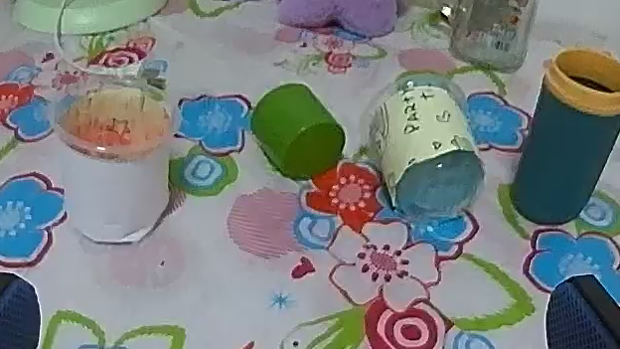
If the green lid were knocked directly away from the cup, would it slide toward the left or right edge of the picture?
left

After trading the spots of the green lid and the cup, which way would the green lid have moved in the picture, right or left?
right

